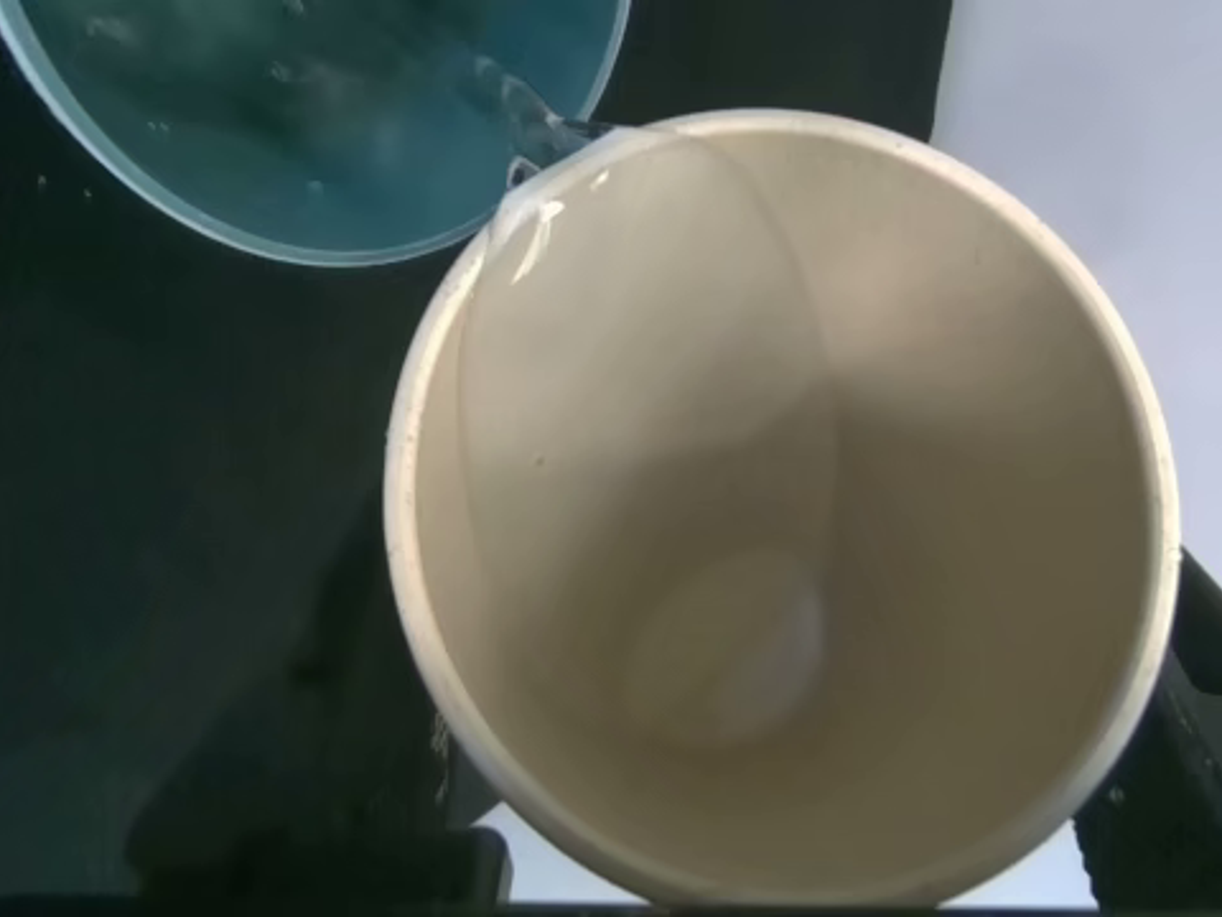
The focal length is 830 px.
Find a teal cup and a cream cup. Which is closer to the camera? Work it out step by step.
Teal cup: pixel (311, 115), depth ≈ 14.7 cm
Cream cup: pixel (782, 485), depth ≈ 12.4 cm
Depths: 12.4 < 14.7
Closer to the camera: cream cup
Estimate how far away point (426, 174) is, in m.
0.130
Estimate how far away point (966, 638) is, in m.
0.101
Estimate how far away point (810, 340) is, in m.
0.111
